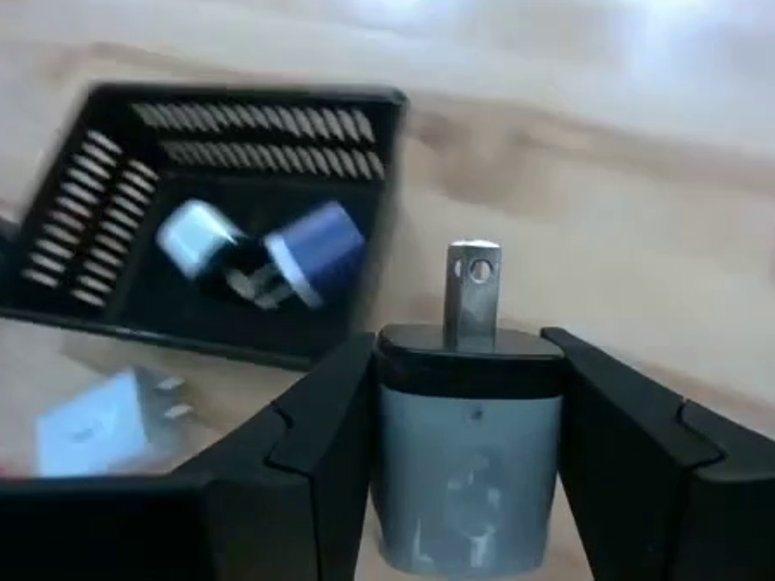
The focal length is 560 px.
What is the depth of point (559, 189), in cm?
24.8
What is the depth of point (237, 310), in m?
0.254
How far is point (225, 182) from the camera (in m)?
0.284
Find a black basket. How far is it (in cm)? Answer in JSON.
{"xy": [269, 151], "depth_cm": 26.2}
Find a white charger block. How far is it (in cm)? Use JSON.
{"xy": [111, 433], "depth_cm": 22.0}
